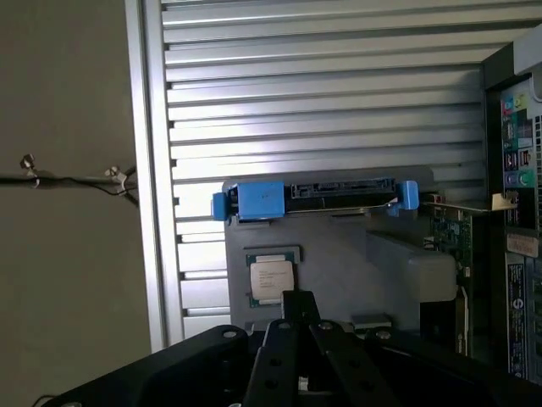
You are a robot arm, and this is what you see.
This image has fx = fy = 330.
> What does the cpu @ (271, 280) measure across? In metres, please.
approximately 0.041 m
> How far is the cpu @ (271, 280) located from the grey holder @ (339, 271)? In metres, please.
approximately 0.071 m
